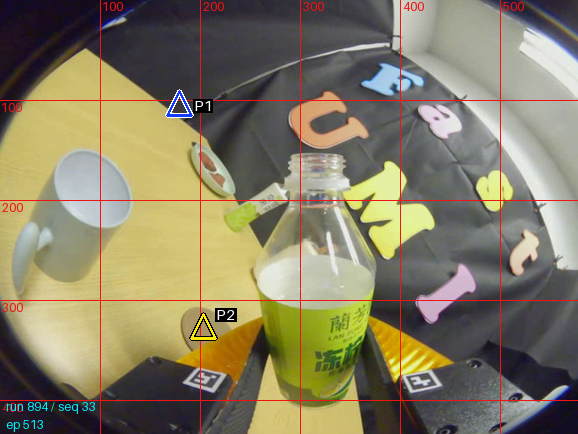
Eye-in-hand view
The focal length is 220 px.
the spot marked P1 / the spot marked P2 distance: 103.1 cm.
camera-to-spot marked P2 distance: 27.2 cm.
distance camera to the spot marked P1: 81.1 cm.
